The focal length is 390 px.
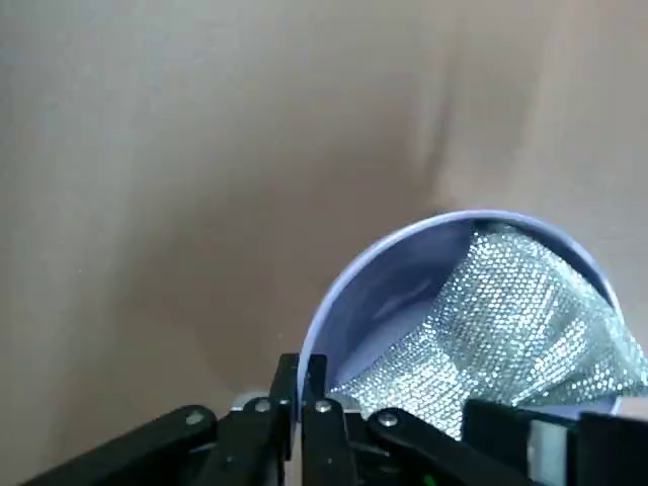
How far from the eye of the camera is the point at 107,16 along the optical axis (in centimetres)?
17.0

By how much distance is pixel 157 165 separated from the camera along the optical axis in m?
0.178

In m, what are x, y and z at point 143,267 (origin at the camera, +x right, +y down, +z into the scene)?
(-0.085, 0.009, 0.183)

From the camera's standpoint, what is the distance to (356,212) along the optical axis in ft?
0.644

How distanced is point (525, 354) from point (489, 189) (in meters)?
0.084

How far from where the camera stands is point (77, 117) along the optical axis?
6.72 inches

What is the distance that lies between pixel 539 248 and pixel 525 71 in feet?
0.318

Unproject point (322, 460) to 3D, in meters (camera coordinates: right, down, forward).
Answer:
(-0.001, 0.043, 0.079)

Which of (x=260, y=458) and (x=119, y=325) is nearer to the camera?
(x=260, y=458)

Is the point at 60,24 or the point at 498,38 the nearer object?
the point at 60,24

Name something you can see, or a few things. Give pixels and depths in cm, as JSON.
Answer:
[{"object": "purple bowl", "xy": [349, 289], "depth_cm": 15.9}]

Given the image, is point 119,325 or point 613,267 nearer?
point 119,325

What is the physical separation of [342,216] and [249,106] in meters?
0.067

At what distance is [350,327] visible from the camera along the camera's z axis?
0.576 ft

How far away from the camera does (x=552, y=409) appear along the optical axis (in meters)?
0.170

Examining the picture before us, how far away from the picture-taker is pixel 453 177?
0.201 m

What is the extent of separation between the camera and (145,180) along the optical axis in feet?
0.586

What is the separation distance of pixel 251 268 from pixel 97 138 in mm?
90
